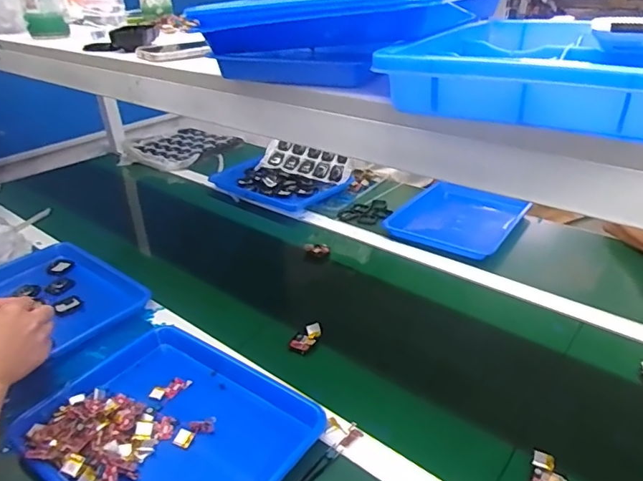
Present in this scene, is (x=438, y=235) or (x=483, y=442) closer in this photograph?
(x=483, y=442)

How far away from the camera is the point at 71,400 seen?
64.4 centimetres

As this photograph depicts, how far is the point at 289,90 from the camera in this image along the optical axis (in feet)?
1.462

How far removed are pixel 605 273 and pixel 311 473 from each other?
2.437 feet

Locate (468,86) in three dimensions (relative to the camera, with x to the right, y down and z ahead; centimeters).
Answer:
(10.0, -10.4, 32.5)

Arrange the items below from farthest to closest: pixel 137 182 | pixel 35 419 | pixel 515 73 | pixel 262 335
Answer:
pixel 137 182 → pixel 262 335 → pixel 35 419 → pixel 515 73

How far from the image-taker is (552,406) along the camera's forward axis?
2.318 feet

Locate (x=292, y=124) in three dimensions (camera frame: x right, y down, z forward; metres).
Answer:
(-0.027, -0.111, 0.464)

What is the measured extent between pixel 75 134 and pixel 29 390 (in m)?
1.555

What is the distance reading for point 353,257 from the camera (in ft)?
4.647

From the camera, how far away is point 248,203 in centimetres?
123.1

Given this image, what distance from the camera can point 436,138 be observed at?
38.4cm

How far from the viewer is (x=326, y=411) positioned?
62.2 cm

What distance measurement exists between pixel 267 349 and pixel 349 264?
71.0 centimetres

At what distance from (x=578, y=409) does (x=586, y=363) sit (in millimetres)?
67

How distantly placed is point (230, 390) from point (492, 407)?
1.335 ft

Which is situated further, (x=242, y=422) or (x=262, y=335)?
(x=262, y=335)

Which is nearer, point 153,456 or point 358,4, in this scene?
point 358,4

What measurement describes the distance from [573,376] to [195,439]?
0.537 metres

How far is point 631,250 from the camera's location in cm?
95.2

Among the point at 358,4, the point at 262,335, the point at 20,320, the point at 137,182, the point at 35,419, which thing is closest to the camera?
the point at 358,4

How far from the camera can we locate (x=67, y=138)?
202.1cm

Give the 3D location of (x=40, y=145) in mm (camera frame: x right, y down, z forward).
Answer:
(-1091, -370, 1939)
